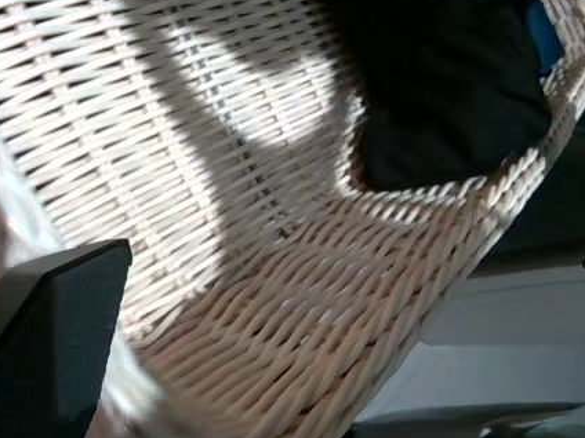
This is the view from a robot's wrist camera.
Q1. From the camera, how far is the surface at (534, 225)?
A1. Estimated at 522 mm.

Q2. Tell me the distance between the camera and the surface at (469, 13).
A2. It's roughly 245 mm from the lens.

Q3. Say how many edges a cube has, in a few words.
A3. Twelve edges

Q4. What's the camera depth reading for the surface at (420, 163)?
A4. Approximately 258 mm.

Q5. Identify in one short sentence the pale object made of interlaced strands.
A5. It is a wicker basket.

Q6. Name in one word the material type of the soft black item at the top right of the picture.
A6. Fabric

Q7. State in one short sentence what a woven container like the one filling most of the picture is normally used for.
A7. It is normally used for holding or storing household items such as laundry.

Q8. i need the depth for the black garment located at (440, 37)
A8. I'd estimate 248 mm.

